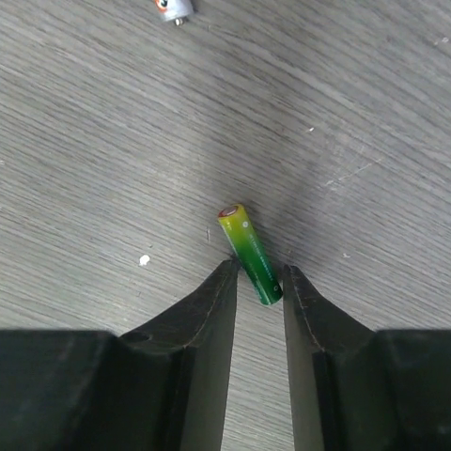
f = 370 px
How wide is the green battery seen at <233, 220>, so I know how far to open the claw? 1.0 cm
